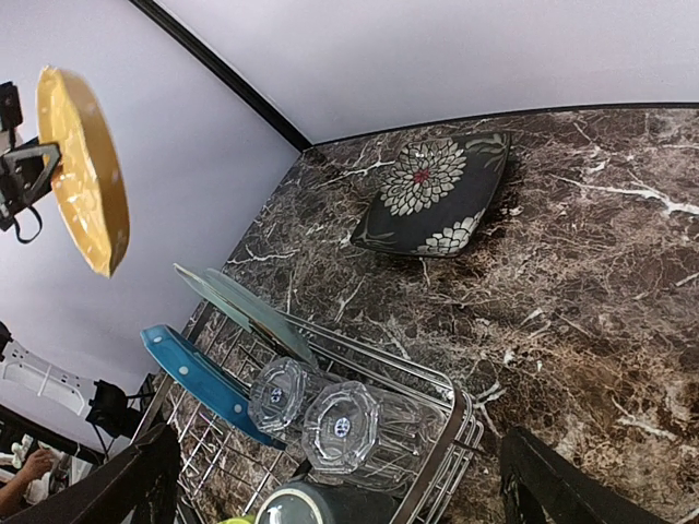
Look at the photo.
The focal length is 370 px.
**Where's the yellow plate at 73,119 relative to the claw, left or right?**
Left

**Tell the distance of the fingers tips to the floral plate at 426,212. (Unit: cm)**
40 cm

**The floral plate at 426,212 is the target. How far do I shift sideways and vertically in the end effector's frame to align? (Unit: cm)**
Right 11 cm, down 5 cm

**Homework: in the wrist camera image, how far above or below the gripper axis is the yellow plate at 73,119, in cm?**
Up 9 cm

